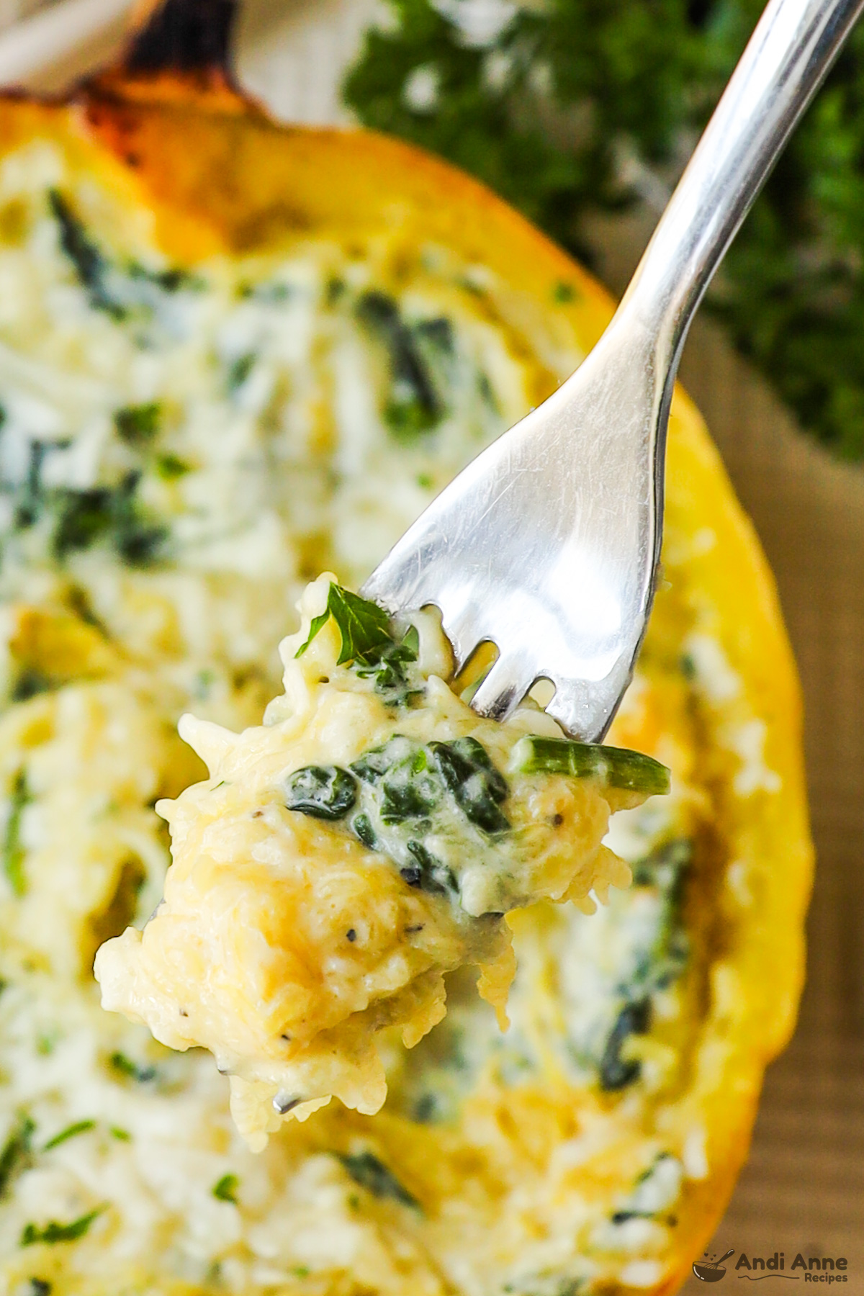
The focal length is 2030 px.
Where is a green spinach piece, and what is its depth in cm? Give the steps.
Position in the image: (593, 764)
Endpoints: (517, 748), (670, 779)
Apparent span = √((670 − 517)² + (779 − 748)²) = 156 px
Real span ≈ 1.3 cm
Depth = focal length × real span ÷ apparent span = 2030 × 1.3 ÷ 156 = 16.9 cm
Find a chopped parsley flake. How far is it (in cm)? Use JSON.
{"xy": [58, 1230], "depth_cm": 19.3}
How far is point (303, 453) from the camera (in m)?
0.220
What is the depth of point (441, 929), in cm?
16.8
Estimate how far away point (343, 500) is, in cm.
22.1
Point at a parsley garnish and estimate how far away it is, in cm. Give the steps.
Position in the image: (369, 643)
Endpoints: (327, 597), (416, 693)
Apparent span = √((416 − 327)² + (693 − 597)²) = 131 px
Real span ≈ 1.1 cm
Depth = focal length × real span ÷ apparent span = 2030 × 1.1 ÷ 131 = 17.0 cm
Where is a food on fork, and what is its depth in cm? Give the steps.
Position in the image: (361, 863)
Endpoints: (181, 1046), (528, 704)
Apparent span = √((528 − 181)² + (1046 − 704)²) = 487 px
Real span ≈ 4.0 cm
Depth = focal length × real span ÷ apparent span = 2030 × 4.0 ÷ 487 = 16.7 cm
